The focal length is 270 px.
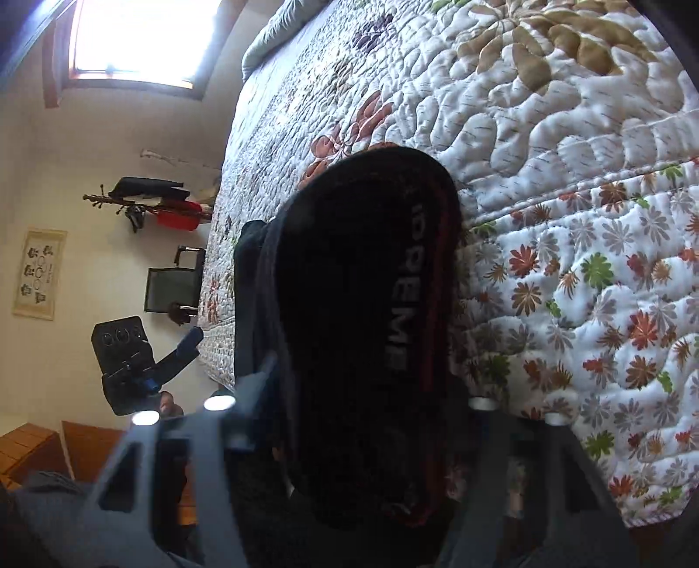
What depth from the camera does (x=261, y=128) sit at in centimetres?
63.4

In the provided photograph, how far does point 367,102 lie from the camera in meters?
0.193

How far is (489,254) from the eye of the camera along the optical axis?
0.104 metres

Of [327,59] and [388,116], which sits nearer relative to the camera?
[388,116]

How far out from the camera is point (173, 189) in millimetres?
1847

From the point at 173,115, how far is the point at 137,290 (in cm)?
171.0

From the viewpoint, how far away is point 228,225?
26.81 inches

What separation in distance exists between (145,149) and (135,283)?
4.754 ft

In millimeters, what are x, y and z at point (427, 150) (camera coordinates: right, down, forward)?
(44, -77, 135)

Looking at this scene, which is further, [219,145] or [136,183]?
[219,145]

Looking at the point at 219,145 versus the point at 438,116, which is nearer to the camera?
the point at 438,116

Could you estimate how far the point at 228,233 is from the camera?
2.188 ft

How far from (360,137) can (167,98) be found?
8.676 ft

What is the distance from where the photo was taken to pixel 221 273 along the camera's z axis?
0.641m

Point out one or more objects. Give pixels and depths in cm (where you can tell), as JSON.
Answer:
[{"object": "coat rack", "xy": [148, 201], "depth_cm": 177.5}, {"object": "pants", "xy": [362, 306]}, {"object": "chair", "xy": [174, 284], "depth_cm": 206.3}]

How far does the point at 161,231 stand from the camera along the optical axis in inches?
83.44

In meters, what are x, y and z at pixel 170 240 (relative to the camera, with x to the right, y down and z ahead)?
(-1.787, -0.454, 2.177)

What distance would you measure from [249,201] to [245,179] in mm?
156
